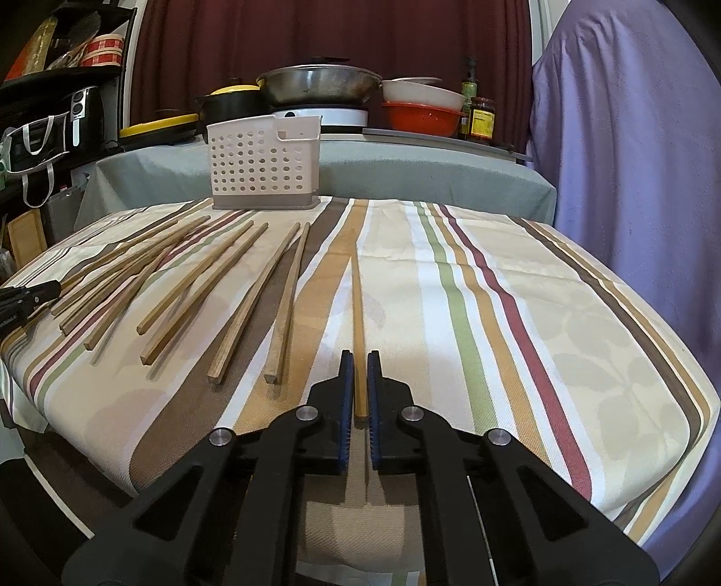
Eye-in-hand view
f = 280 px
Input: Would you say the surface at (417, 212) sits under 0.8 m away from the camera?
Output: Yes
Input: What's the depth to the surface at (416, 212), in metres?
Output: 0.403
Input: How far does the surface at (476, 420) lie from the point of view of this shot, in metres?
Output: 0.108
